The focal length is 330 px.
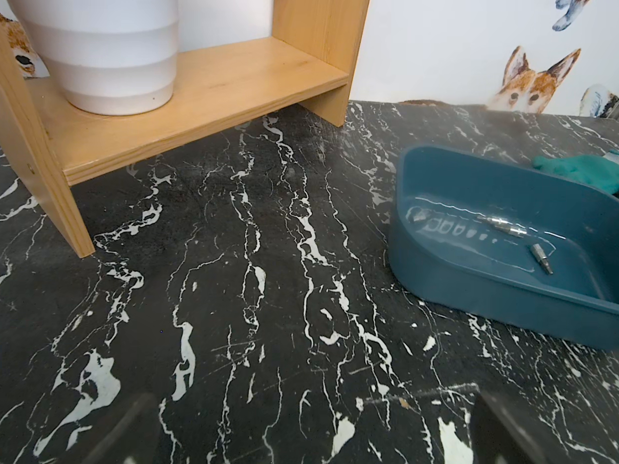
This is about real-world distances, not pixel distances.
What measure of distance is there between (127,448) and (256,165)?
33.8cm

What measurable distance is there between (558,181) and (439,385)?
0.253 metres

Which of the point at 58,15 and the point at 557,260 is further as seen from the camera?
the point at 557,260

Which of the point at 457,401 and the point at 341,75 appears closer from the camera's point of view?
the point at 457,401

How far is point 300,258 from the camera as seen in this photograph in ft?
1.016

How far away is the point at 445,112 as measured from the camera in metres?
0.569

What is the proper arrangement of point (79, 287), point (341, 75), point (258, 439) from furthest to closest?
point (341, 75)
point (79, 287)
point (258, 439)

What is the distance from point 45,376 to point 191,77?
29.0 cm

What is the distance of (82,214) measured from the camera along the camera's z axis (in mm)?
311

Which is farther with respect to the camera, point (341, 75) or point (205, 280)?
point (341, 75)

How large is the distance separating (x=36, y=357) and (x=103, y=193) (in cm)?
15.7

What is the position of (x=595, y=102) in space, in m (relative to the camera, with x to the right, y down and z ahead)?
(0.602, -0.254, 0.676)

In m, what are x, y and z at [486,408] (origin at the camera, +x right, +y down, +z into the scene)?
(0.052, 0.048, 0.097)

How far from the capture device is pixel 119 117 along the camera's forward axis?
28.8cm

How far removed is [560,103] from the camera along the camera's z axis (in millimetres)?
662

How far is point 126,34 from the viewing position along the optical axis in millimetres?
241

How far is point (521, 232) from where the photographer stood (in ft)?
1.218

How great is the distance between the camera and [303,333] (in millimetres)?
261

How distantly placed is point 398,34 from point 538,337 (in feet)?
1.508

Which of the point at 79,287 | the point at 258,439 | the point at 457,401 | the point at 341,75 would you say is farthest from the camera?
the point at 341,75

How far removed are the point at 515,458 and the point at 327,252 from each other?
0.242m

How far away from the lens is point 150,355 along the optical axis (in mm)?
236

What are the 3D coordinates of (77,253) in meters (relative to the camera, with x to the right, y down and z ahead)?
(-0.187, 0.016, 0.275)
